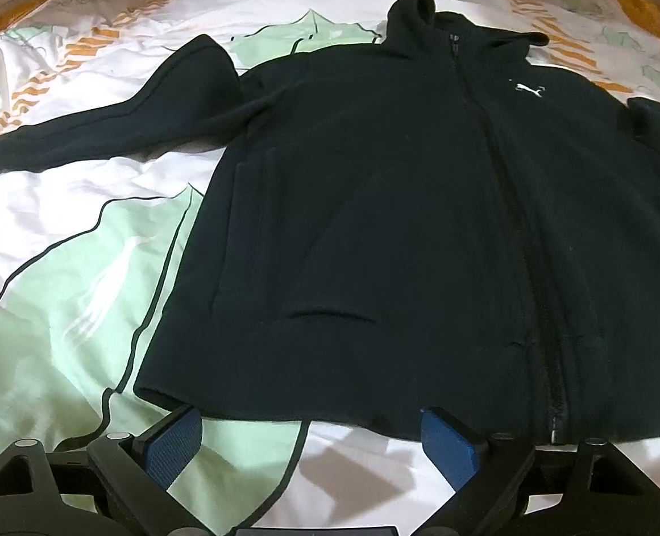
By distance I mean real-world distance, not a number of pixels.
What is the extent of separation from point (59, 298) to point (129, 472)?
0.219 m

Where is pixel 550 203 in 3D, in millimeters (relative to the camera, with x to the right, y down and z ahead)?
(166, -52, 286)

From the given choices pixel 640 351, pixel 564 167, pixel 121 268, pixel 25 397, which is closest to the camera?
pixel 25 397

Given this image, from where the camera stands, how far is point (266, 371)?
0.624ft

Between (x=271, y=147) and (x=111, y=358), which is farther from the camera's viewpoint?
(x=271, y=147)

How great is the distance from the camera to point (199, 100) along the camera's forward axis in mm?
339

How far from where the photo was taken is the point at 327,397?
182mm

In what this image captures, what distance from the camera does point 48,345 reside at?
8.49 inches

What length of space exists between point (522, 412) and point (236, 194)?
0.222 m

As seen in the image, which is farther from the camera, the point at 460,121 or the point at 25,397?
the point at 460,121

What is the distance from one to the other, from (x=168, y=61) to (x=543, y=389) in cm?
42.9

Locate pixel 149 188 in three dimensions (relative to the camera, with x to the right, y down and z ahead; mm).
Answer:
(-140, -66, 308)

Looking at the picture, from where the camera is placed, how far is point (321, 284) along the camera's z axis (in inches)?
8.85

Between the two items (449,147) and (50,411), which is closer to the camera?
(50,411)

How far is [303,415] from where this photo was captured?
0.177m

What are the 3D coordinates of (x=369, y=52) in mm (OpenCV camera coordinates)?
(49, -261, 461)

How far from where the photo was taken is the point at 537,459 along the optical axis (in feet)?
0.272

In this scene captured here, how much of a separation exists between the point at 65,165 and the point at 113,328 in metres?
0.225

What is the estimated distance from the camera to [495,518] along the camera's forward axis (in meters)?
0.062

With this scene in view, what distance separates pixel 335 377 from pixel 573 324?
141mm

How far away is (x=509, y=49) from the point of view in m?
0.460

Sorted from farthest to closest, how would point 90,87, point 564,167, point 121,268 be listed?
point 90,87 > point 564,167 > point 121,268

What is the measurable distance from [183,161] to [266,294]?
6.81 inches
